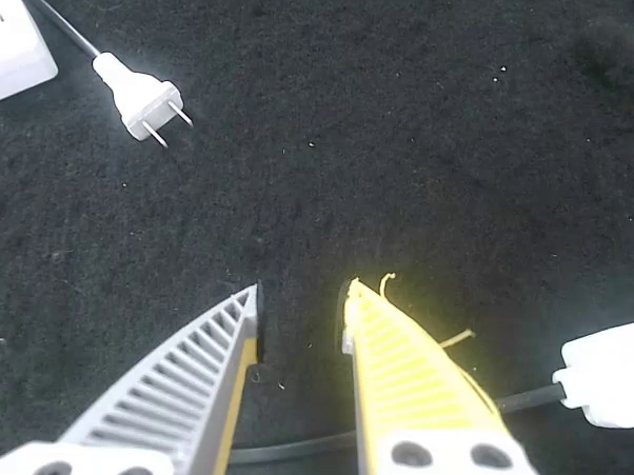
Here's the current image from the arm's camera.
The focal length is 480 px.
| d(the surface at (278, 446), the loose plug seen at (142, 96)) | 14.0 centimetres |
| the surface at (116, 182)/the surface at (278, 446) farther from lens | The surface at (116, 182) |
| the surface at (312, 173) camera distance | 19.4 centimetres |
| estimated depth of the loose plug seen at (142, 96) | 18.9 centimetres |
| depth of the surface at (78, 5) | 22.3 centimetres |
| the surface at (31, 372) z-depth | 16.2 centimetres |
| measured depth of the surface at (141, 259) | 17.8 centimetres |
